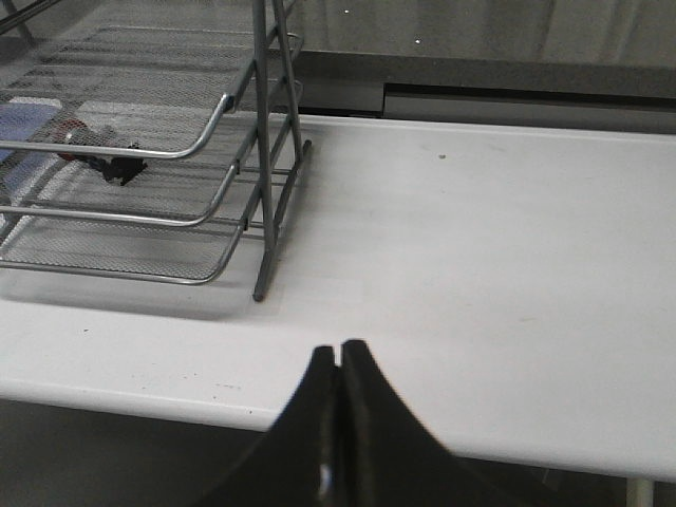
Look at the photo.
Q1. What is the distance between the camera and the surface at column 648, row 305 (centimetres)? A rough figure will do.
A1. 48 centimetres

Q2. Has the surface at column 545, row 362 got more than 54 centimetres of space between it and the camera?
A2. no

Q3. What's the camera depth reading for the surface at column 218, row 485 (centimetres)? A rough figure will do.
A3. 7 centimetres

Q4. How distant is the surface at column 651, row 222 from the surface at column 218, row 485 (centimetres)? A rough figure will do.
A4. 62 centimetres

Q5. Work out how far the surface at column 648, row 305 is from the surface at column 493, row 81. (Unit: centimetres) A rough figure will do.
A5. 34 centimetres

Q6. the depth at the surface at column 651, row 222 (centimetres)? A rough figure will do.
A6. 57 centimetres

